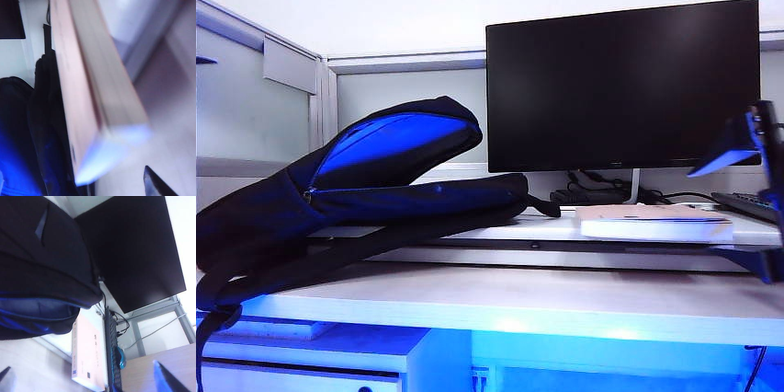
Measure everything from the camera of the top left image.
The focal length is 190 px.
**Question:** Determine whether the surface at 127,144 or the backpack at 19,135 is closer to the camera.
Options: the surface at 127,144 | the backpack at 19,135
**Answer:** the surface at 127,144

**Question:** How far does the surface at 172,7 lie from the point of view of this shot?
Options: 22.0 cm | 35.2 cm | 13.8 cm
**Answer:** 13.8 cm

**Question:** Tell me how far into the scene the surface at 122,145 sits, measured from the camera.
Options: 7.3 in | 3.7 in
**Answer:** 3.7 in

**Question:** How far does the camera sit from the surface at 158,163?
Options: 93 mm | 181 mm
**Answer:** 181 mm

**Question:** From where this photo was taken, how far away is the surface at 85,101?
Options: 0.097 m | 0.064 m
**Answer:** 0.097 m

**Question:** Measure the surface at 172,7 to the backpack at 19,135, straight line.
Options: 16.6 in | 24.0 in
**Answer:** 16.6 in

